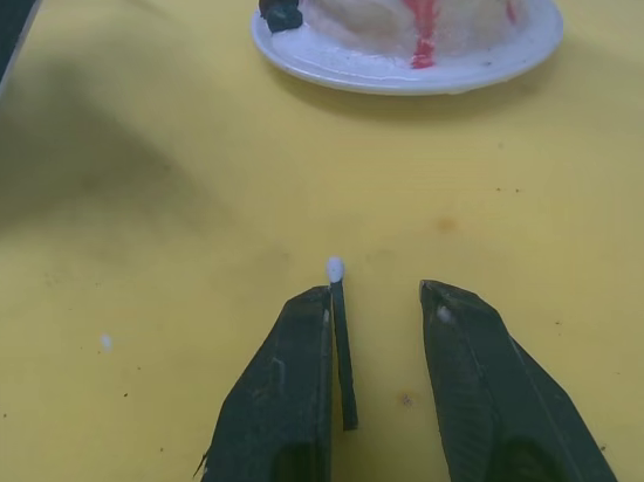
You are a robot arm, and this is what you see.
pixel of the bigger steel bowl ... Not found
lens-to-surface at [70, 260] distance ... 0.12 m
